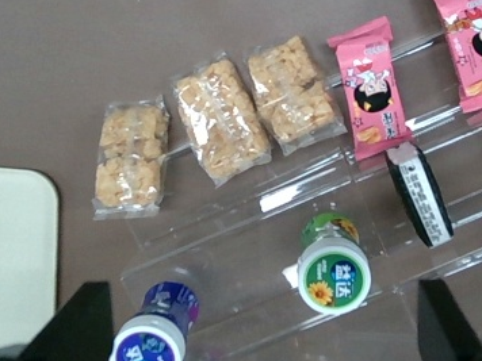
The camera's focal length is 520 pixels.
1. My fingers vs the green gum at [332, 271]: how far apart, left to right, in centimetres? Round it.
3 centimetres to the right
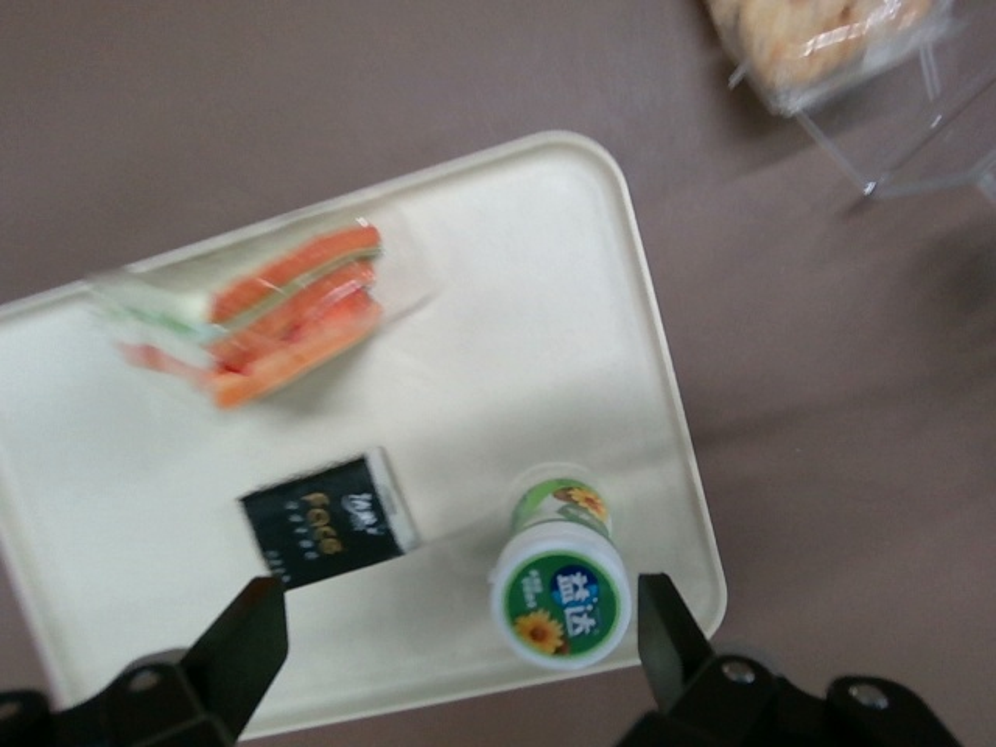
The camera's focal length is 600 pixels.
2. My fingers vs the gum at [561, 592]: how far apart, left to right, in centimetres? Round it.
3 centimetres to the right
